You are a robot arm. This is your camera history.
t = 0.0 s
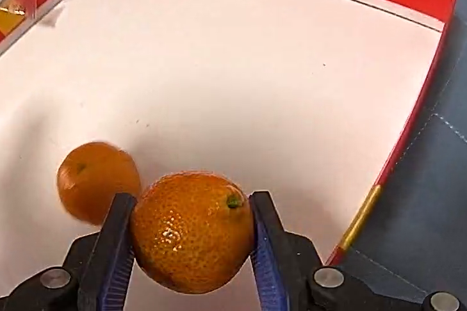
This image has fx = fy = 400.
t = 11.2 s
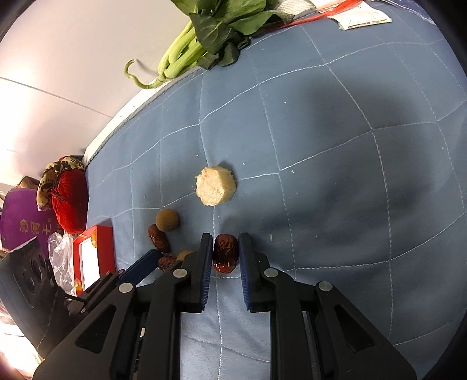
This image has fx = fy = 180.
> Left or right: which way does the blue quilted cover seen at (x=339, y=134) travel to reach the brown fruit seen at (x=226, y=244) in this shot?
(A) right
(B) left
B
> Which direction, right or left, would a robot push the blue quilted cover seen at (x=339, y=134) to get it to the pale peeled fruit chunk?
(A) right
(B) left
B
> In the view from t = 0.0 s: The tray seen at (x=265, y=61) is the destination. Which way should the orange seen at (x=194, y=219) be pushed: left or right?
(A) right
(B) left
A
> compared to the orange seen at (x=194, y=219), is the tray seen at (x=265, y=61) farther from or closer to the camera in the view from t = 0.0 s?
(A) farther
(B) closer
A
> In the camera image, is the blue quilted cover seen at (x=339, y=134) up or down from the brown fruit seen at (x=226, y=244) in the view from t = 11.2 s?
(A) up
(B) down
A
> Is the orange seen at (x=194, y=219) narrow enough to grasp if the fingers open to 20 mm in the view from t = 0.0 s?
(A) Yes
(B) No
B
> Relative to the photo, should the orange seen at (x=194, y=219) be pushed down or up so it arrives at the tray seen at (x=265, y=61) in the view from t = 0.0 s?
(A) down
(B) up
B
